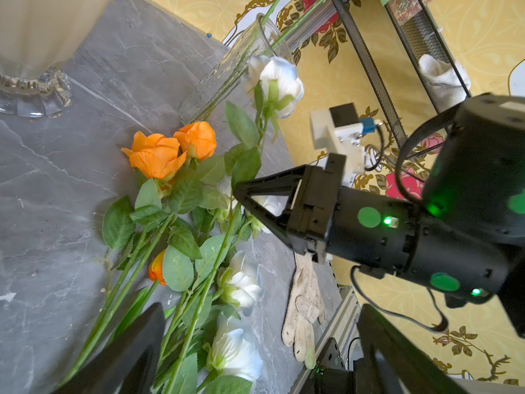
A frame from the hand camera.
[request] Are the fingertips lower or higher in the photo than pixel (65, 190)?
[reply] lower
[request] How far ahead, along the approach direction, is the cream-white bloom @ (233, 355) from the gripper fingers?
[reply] 8.1cm
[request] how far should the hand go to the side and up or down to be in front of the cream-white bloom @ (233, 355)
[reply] left: 2.7cm / down: 17.8cm
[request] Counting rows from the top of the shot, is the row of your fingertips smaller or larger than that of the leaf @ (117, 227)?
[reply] larger
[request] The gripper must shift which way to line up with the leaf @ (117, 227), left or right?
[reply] left
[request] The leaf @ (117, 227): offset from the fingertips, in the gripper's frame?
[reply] left: 15.6cm / down: 5.6cm / forward: 13.9cm
